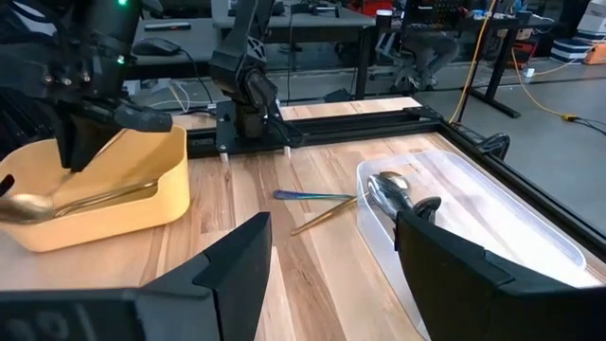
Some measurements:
the slim iridescent blue-green utensil at (280, 194) left/right of gripper = left
the yellow bin at (144, 157) left/right of gripper = left
the slim iridescent blue-green utensil at (280, 194) depth along approach from the gripper tips (cm) = 30.6
fingers to the yellow bin at (144, 157) forward along the gripper's pointing direction (cm) = 30.3
